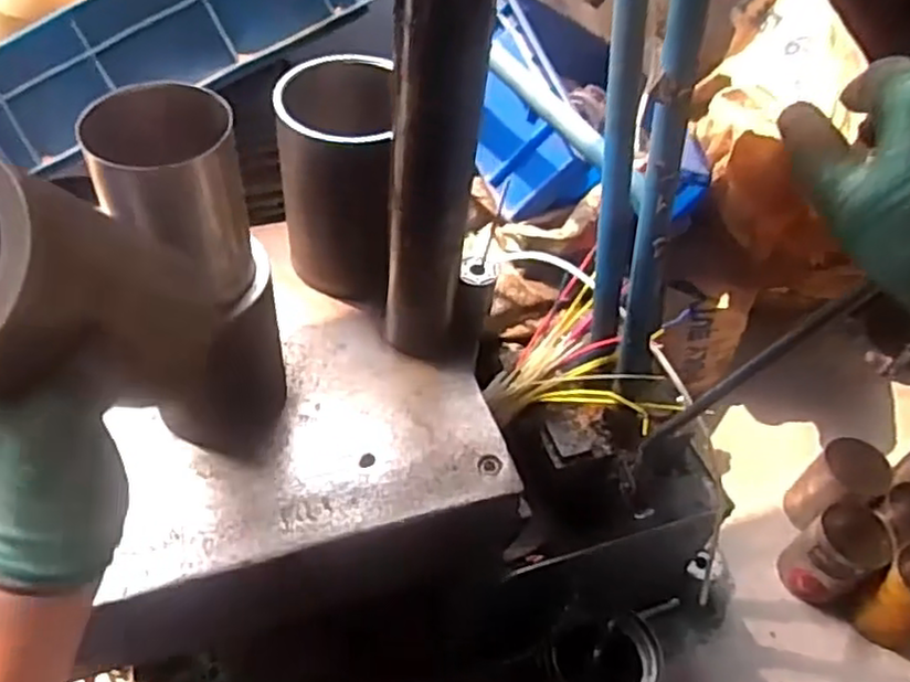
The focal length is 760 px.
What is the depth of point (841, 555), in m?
0.96
